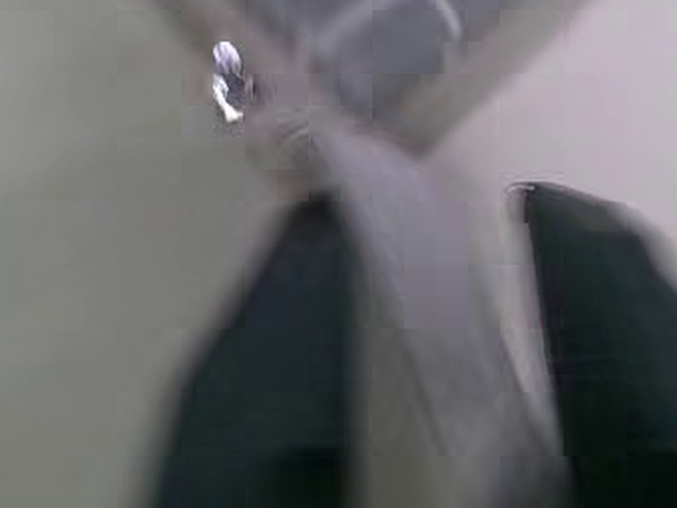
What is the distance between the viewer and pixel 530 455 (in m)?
0.078

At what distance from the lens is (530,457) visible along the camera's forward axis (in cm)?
7.8

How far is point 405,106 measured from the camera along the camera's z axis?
10.1 centimetres

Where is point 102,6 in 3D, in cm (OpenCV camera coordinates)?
(-3.5, -3.6, 11.4)

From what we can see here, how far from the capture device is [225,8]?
0.102m

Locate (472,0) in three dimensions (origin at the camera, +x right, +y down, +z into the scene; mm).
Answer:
(20, -37, 112)

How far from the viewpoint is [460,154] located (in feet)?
0.334

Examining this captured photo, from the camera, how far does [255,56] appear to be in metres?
0.100

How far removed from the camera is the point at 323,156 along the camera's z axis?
0.090 m

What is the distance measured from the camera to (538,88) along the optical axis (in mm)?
123

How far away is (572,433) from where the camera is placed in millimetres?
72

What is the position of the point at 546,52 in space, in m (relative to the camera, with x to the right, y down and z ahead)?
(0.034, -0.033, 0.124)
